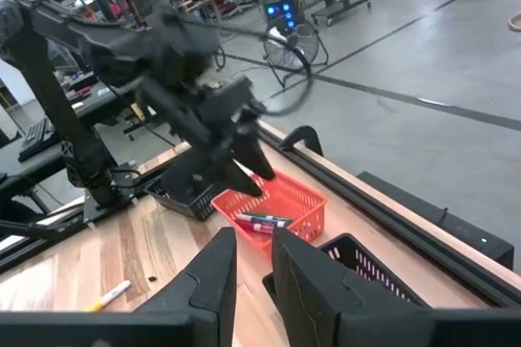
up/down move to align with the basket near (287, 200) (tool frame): down 16.2 cm
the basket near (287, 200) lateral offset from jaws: right 9.5 cm
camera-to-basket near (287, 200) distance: 53.3 cm
